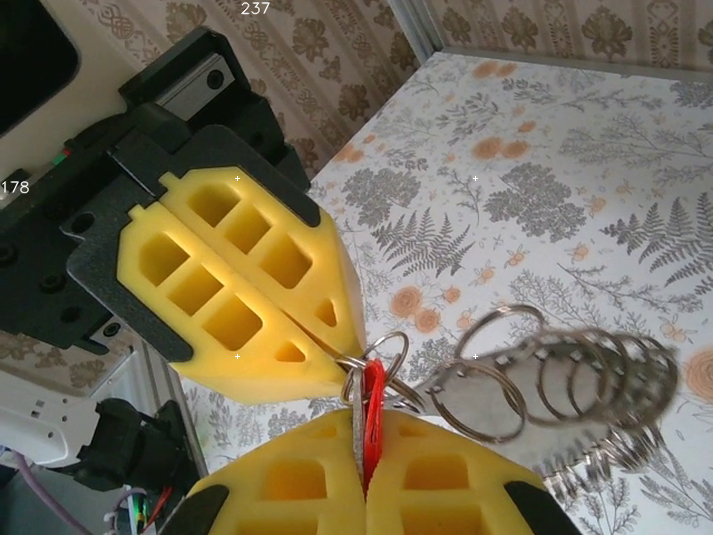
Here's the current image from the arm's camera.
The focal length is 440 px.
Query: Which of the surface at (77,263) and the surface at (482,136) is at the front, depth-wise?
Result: the surface at (77,263)
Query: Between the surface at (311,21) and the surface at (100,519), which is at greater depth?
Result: the surface at (311,21)
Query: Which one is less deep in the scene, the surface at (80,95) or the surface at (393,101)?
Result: the surface at (80,95)
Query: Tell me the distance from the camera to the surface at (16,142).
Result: 10cm
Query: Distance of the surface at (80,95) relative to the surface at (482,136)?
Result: 56cm
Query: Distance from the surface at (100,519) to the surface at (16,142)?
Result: 68cm
